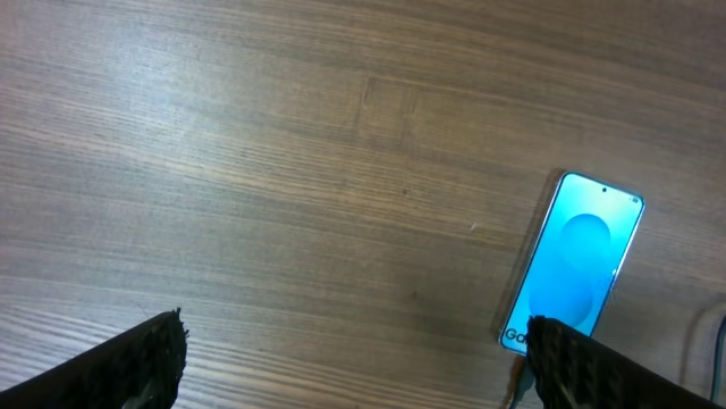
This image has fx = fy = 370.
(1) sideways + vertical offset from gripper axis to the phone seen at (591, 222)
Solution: right 17.6 centimeters, then down 6.3 centimeters
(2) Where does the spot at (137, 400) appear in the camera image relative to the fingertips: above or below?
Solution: below
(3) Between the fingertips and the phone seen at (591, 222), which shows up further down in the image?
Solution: the fingertips
